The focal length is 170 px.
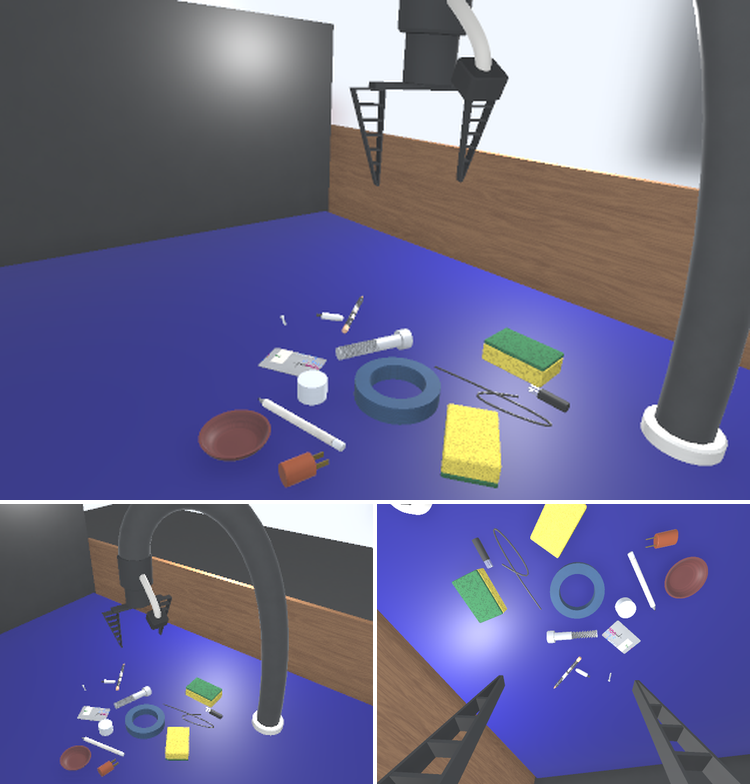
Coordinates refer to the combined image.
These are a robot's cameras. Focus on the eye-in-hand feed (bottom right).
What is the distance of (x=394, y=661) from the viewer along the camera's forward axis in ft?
1.514

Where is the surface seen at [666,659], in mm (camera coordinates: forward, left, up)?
(462, -274, -41)

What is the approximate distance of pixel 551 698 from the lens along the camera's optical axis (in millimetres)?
569

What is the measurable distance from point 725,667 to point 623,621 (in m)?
0.314

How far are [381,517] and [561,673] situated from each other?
0.515 meters

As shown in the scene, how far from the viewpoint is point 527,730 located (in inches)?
26.22

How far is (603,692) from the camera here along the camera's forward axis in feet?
1.767

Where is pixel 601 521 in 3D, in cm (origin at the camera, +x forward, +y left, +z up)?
(32.0, -6.9, 22.7)

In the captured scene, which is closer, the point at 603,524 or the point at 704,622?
the point at 603,524

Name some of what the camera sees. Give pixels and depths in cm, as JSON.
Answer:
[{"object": "pen", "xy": [642, 579], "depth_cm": 35.7}, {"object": "sponge", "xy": [557, 526], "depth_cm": 30.5}, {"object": "card", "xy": [621, 637], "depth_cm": 43.7}, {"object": "cylinder", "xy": [625, 607], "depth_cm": 37.2}, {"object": "bolt", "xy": [569, 635], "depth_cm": 41.8}, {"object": "plug", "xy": [665, 539], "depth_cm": 30.9}]

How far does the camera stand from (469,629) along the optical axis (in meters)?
0.456

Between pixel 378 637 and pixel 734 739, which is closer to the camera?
pixel 378 637

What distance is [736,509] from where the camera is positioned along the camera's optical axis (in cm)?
29.9

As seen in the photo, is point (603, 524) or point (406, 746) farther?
point (406, 746)

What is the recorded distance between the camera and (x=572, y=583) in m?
0.380

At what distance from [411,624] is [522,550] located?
1.198 ft

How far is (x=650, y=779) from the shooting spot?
0.694 m

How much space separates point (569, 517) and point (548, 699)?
19.25 inches
